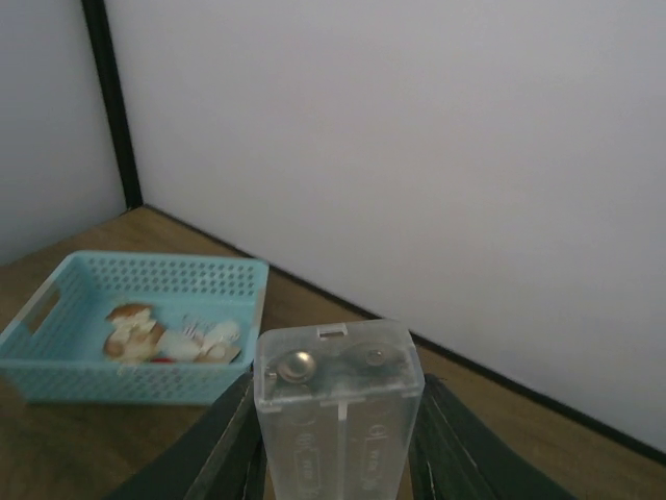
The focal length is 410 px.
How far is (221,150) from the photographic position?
2.371 feet

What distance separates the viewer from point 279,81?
0.59 m

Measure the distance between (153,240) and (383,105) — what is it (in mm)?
522

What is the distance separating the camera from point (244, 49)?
0.60m

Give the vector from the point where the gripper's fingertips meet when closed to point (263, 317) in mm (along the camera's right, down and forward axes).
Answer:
(-109, 73, 555)

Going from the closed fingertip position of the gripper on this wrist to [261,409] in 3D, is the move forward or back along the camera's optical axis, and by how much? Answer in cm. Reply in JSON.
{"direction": "back", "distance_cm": 1.9}

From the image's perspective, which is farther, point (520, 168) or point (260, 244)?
point (260, 244)

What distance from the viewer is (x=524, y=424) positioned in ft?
1.74

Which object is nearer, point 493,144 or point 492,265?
point 493,144

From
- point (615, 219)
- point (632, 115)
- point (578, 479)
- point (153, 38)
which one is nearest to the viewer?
point (632, 115)

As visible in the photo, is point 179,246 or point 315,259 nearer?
point 315,259

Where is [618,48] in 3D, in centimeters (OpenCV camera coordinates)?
(27.0, -18.9, 37.7)

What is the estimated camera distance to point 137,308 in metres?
0.61

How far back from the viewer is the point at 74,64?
0.73 metres

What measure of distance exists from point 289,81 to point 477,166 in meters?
0.29

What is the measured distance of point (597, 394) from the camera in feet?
1.80

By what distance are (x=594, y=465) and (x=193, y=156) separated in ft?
2.57

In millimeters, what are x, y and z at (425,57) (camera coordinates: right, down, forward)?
(110, -224, 471)

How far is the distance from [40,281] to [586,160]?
0.81 meters

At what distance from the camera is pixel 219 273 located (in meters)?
0.63

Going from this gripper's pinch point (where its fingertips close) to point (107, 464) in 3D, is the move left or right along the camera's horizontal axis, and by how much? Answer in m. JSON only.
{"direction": "left", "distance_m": 0.247}

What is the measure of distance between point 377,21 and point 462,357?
0.49 meters

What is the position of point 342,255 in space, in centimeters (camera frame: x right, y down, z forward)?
(2.0, 1.0, 68.1)

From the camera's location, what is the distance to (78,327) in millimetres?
581

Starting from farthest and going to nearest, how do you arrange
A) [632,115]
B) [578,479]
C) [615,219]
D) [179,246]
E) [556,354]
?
[179,246] → [556,354] → [578,479] → [615,219] → [632,115]

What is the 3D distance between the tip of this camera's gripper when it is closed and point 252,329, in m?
0.43

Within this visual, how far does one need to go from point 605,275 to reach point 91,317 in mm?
696
